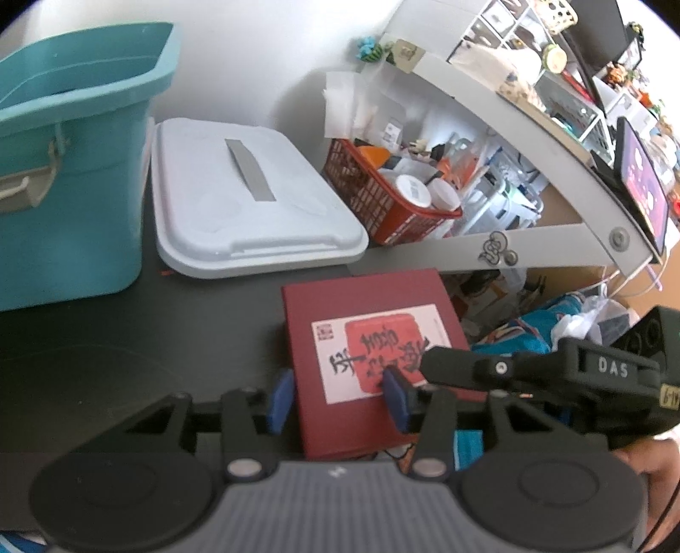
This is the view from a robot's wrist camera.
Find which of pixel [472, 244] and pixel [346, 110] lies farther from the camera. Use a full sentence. Out of pixel [472, 244] and pixel [346, 110], the one further from the camera is pixel [346, 110].
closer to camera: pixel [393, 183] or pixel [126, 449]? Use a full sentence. Comparing pixel [393, 183] with pixel [126, 449], the nearer to the camera is pixel [126, 449].
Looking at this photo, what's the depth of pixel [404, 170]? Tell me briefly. By my estimate, pixel [404, 170] is 36.7 cm from the camera.
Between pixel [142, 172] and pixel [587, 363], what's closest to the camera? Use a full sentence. Between pixel [142, 172] and pixel [587, 363], the lens is nearest to pixel [587, 363].
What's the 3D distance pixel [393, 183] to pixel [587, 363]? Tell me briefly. The estimated distance from pixel [587, 363] to pixel [393, 183] is 30.5 cm.
